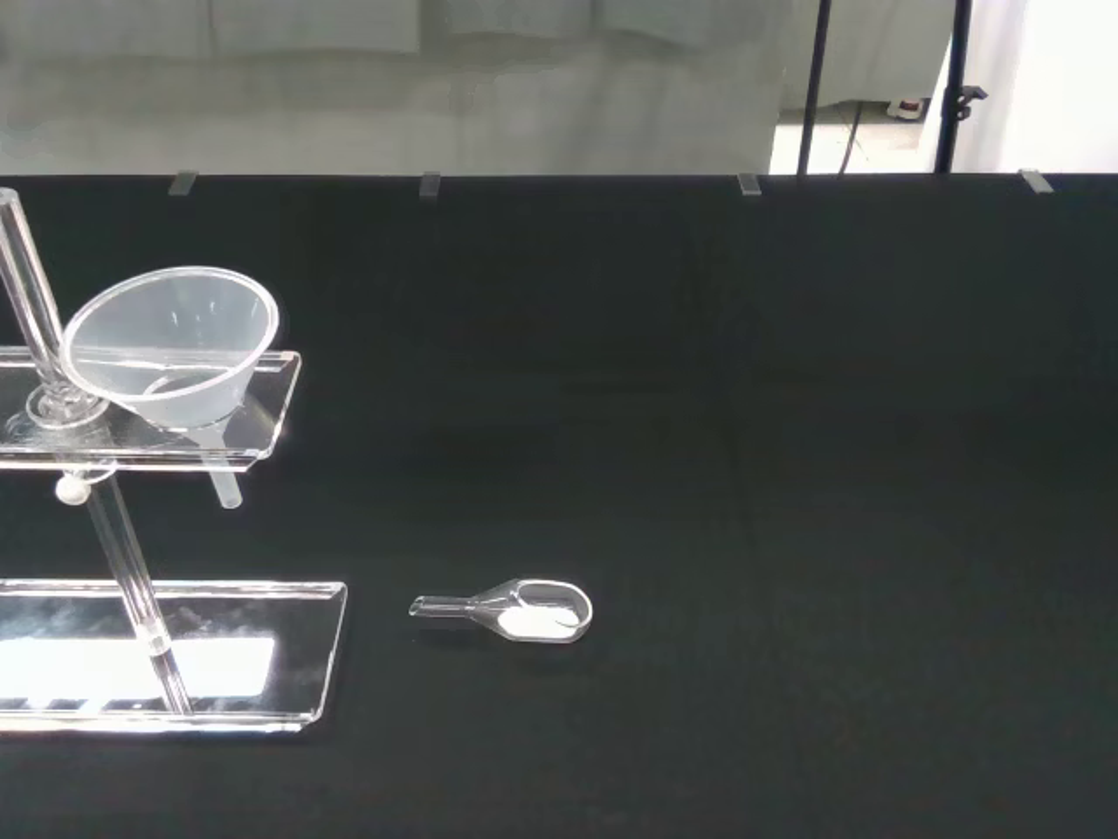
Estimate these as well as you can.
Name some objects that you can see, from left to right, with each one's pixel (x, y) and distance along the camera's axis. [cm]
1. clear acrylic funnel stand: [172, 369]; 48.6 cm
2. white plastic funnel: [180, 348]; 48.8 cm
3. clear plastic scoop: [533, 609]; 62.6 cm

